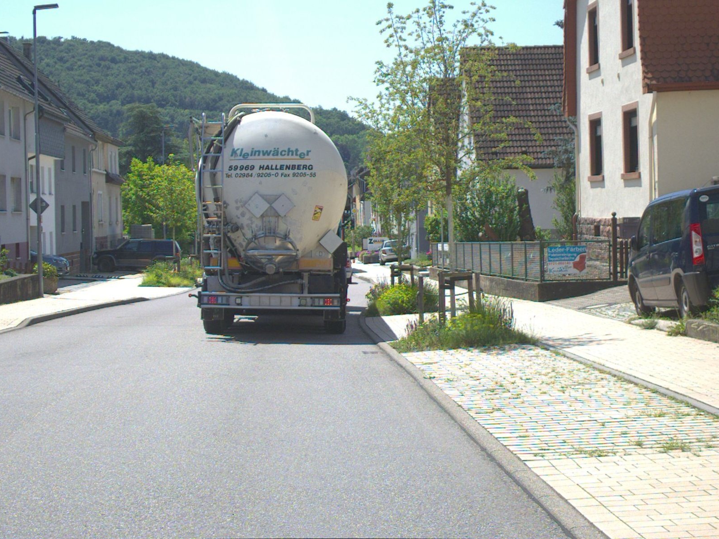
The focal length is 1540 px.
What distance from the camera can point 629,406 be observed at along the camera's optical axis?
13499mm

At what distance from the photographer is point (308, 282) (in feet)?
81.0

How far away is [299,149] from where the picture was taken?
2452 centimetres

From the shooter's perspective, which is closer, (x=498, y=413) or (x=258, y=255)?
(x=498, y=413)

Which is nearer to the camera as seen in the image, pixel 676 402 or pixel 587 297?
pixel 676 402

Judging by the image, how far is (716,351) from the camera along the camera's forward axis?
1853 centimetres

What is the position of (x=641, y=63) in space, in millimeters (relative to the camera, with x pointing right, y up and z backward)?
(6518, 4744, -35735)

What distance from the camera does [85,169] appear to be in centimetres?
7253

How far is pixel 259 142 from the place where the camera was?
80.7ft

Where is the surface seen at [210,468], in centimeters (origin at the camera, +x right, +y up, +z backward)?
(-100, -132, -1031)

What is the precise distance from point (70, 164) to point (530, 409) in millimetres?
56439

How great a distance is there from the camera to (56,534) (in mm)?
7914

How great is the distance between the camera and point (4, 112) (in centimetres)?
5337

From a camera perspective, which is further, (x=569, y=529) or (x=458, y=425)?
(x=458, y=425)

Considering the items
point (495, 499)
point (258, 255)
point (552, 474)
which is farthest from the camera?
point (258, 255)

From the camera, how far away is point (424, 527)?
826 centimetres

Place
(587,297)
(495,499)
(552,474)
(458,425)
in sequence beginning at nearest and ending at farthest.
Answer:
(495,499) → (552,474) → (458,425) → (587,297)

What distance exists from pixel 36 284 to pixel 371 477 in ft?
103

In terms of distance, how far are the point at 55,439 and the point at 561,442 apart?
3.82m

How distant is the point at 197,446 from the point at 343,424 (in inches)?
72.9

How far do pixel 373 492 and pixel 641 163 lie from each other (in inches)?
1106

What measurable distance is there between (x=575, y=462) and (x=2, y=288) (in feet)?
89.9

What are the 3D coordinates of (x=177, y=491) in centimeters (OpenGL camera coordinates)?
(-111, -134, -935)
